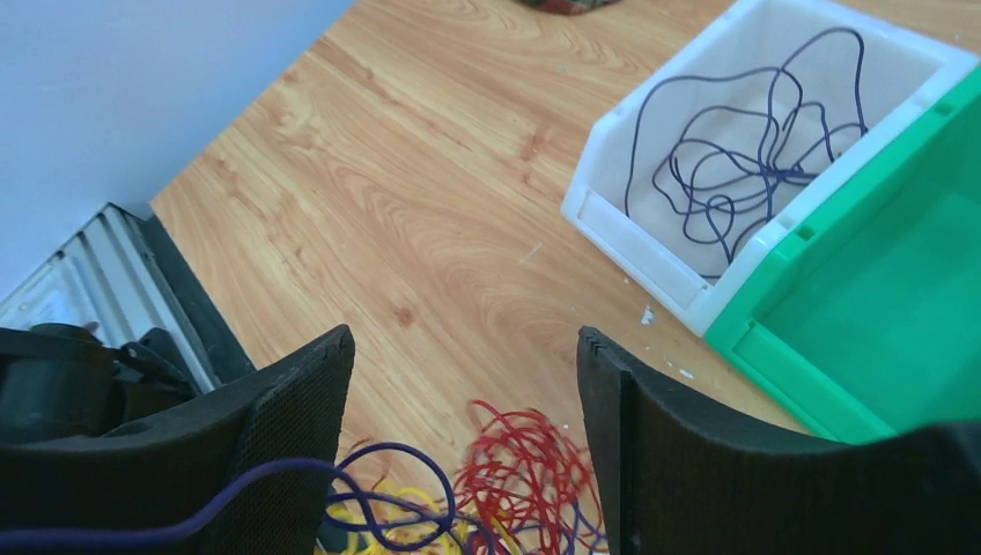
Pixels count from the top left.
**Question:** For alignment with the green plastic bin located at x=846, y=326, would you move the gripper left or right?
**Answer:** My answer: right.

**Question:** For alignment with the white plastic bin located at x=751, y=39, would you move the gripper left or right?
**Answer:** My answer: right.

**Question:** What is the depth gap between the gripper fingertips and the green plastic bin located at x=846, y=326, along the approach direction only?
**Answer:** 7.5 centimetres along the approach axis.

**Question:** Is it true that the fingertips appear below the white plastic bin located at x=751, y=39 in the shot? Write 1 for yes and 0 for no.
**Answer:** 1.

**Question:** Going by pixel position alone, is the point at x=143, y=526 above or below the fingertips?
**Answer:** In the frame, the point at x=143, y=526 is below the fingertips.

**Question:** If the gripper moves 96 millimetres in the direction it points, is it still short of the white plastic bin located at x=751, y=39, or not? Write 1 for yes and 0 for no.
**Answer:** 1

